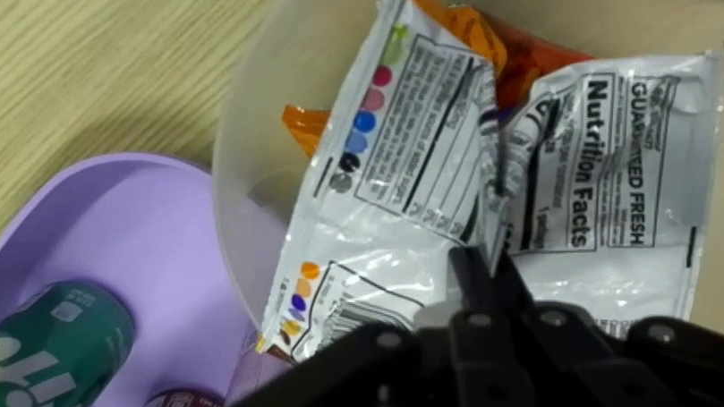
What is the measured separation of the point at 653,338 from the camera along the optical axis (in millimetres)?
117

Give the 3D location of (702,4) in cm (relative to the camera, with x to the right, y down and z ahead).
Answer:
(11.6, -6.8, 22.5)

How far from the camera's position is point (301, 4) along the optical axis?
0.806 feet

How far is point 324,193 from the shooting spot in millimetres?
181

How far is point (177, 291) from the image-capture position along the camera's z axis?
13.14 inches

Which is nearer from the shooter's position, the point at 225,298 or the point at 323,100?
the point at 323,100

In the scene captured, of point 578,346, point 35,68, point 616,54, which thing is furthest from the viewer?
point 35,68

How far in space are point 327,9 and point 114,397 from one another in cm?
24.4

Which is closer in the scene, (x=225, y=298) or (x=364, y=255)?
(x=364, y=255)

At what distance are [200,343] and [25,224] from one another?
10.5 cm

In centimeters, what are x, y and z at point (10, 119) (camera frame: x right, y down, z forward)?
(-16.6, -4.0, 30.9)

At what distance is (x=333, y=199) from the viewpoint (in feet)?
0.59

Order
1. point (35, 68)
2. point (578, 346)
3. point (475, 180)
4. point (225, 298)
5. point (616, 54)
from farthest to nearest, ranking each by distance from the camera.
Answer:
1. point (225, 298)
2. point (35, 68)
3. point (616, 54)
4. point (475, 180)
5. point (578, 346)

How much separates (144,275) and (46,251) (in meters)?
0.05

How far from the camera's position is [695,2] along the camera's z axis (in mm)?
228

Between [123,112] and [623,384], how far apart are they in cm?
26.5

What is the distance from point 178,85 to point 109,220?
0.08m

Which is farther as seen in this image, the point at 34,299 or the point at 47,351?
the point at 34,299

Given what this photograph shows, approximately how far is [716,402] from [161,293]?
27.8 cm

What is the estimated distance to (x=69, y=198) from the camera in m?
0.30

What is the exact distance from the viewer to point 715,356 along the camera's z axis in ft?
0.36

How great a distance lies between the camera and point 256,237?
25.7 centimetres

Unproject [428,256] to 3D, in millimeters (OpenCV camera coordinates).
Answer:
(18, 14, 177)
